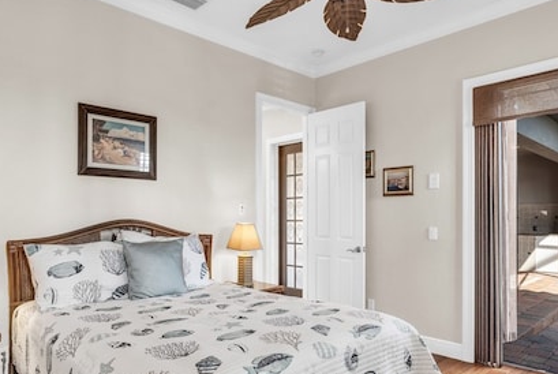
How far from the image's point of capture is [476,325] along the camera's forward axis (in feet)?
11.1

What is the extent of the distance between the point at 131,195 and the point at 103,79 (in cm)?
90

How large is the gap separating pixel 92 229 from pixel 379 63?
311cm

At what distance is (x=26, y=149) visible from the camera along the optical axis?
2.78 metres

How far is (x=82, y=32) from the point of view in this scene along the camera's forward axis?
312 centimetres

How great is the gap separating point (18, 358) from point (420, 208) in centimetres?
333

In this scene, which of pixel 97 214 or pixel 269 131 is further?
pixel 269 131

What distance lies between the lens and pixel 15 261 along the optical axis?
8.57 ft

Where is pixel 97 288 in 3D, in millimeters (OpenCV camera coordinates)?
(-1130, 636, 2509)

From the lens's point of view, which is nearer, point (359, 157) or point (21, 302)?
point (21, 302)

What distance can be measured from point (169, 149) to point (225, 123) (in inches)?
26.9

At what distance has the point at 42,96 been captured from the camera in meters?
2.88

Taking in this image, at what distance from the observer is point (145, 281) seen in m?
2.59

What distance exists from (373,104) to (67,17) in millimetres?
2794

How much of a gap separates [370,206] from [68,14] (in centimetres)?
308

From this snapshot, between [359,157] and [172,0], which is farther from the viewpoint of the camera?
[359,157]

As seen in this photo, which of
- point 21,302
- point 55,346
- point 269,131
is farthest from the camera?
point 269,131

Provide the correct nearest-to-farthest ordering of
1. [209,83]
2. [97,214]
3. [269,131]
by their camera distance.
[97,214] < [209,83] < [269,131]

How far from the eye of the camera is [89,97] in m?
3.11

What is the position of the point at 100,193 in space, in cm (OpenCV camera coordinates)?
(-135, 5, 310)

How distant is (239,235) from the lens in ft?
12.1

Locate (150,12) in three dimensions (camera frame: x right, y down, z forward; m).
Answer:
(-1.06, -1.42, 3.49)

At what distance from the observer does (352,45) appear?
13.9ft
